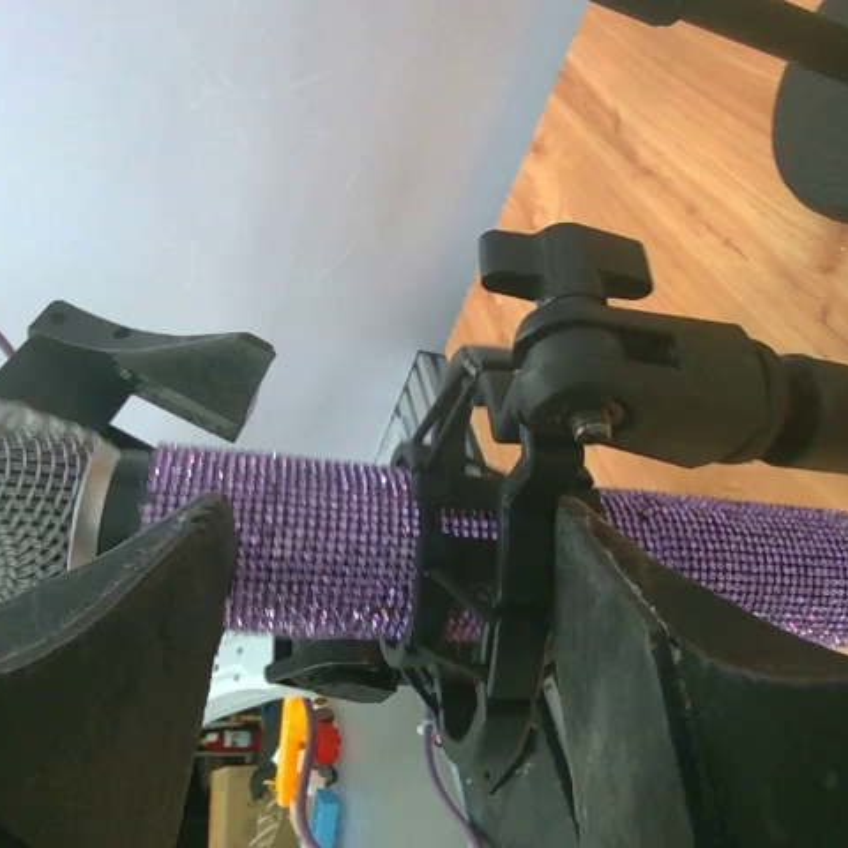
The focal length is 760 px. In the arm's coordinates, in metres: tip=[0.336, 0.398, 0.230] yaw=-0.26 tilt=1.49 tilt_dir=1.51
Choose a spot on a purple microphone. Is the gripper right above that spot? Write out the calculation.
Purple microphone: pixel (799, 560)
Going straight down, the gripper lands at: (754, 564)
Error right in the picture ≈ 0.003 m
Error up in the picture ≈ 0.002 m
Picture right, in the arm's axes = (cos(yaw), sin(yaw)) = (cos(-0.26), sin(-0.26)) = (0.966, -0.257)
Picture up, in the arm's axes = (-sin(yaw), cos(yaw)) = (0.257, 0.966)
Move = error right · picture right + error up · picture up = 0.003 · (0.966, -0.257) + 0.002 · (0.257, 0.966) = (0.003, 0.001) m
Target = tip + move = (0.336, 0.398) + (0.003, 0.001) = (0.339, 0.399) m
Length of the move = √(0.003² + 0.001²) = 0.003 m
Lined up (within 0.02 m)? 0.003 < 0.02, so yes
